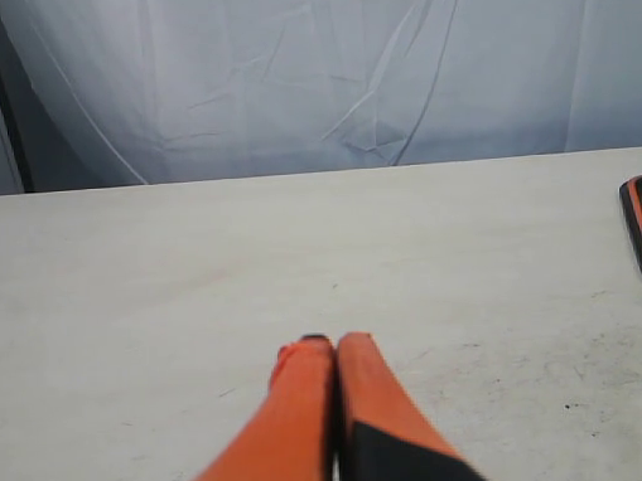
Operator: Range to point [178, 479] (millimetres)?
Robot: Maybe 340 millimeters.
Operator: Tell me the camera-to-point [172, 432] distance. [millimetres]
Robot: Somewhere near 369 millimeters.
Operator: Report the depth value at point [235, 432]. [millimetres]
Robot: That's 366 millimeters.
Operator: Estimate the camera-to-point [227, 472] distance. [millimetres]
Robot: It's about 74 millimeters away.
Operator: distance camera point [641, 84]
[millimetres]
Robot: 748 millimeters, roughly.
